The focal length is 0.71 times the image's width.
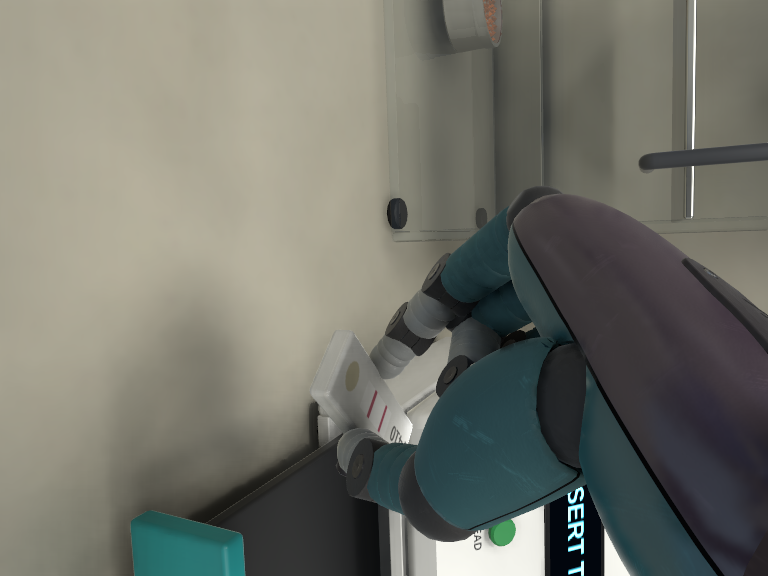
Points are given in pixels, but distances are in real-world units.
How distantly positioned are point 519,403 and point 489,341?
0.075 m

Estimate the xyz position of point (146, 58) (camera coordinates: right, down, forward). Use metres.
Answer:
(-0.095, -0.092, 0.221)

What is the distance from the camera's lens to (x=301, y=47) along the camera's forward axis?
31.8 centimetres

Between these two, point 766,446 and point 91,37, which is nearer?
point 766,446

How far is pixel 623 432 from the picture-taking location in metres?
0.080

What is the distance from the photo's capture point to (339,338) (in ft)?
0.591

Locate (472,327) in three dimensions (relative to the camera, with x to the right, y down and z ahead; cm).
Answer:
(2.8, 1.3, 17.4)

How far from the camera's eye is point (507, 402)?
3.84 inches

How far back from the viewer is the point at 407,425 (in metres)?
0.223

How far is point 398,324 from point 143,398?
4.35 inches

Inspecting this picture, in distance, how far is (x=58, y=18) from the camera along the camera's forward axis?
7.39 inches

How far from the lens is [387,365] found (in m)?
0.196

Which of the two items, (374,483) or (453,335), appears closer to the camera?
(374,483)

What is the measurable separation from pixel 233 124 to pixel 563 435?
0.745 ft

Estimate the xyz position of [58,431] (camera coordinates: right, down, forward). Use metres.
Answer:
(-0.112, 0.049, 0.189)

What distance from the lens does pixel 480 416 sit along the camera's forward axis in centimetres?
10.1

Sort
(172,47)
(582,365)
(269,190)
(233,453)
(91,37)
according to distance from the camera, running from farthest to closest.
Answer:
(269,190) > (233,453) > (172,47) > (91,37) > (582,365)

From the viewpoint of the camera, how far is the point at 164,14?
0.750 feet

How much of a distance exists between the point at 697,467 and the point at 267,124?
266mm

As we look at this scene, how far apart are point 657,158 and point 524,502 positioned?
0.829ft

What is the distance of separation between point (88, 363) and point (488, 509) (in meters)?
0.157

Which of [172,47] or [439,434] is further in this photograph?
[172,47]

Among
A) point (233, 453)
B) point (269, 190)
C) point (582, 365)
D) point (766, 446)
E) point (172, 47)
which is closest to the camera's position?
point (766, 446)
